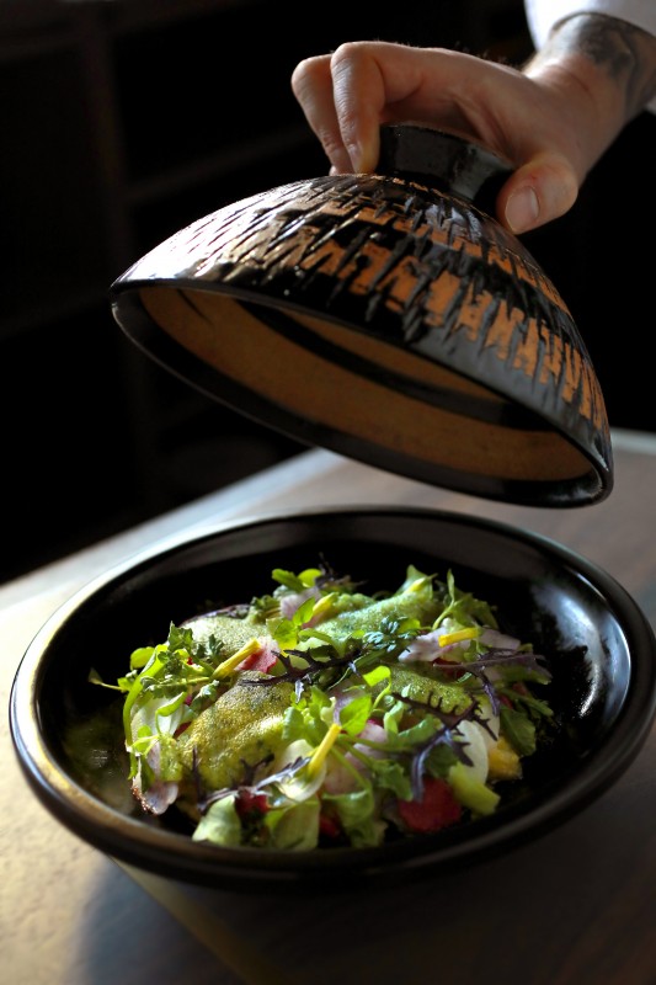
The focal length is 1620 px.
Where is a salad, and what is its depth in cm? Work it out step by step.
Position in the image: (334, 713)
Opposite edges: (127, 735), (544, 698)
Span in pixels = √((544 − 127)² + (735 − 698)²) = 419 px
Actual span ≈ 15.7 cm
Depth = focal length × actual span / span in pixels = 1620 × 15.7 / 419 = 60.7 cm
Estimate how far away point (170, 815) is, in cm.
60.5
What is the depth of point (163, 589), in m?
0.718
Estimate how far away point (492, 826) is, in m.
0.532
